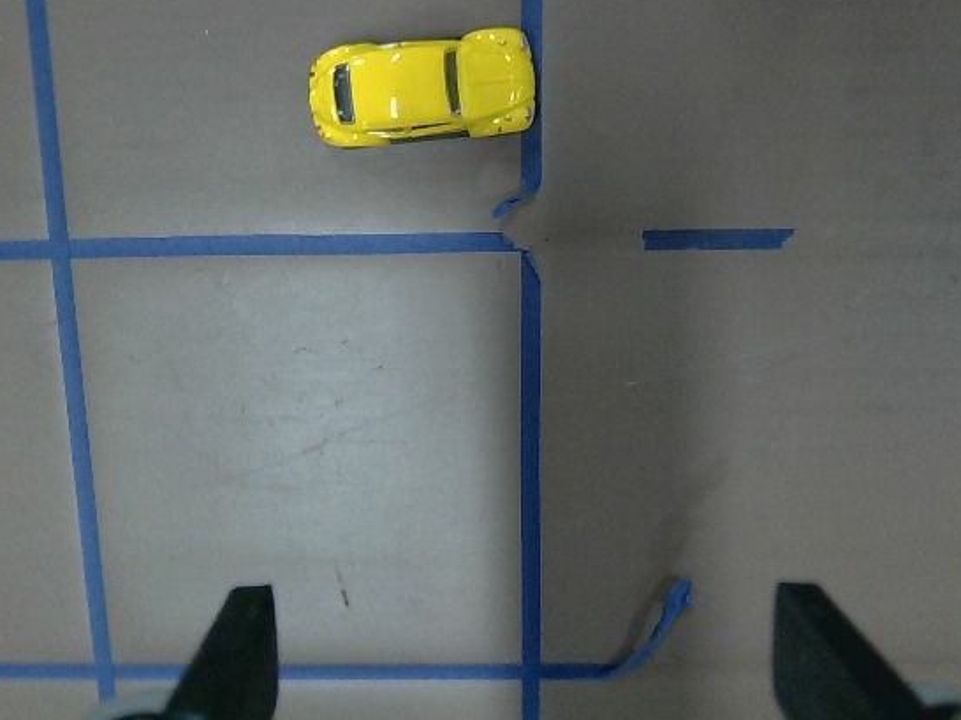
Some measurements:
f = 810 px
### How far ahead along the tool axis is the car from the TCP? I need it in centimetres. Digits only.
22.0

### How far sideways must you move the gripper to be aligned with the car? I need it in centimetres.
left 3.6

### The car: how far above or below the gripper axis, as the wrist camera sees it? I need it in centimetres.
up 13.0

